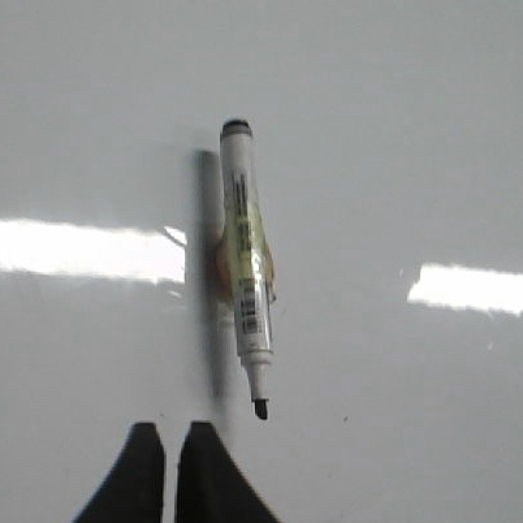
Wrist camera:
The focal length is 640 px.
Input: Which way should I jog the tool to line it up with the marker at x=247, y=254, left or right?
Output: That's right.
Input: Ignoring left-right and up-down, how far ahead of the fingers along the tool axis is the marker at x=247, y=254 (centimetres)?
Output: Approximately 16.1 centimetres.
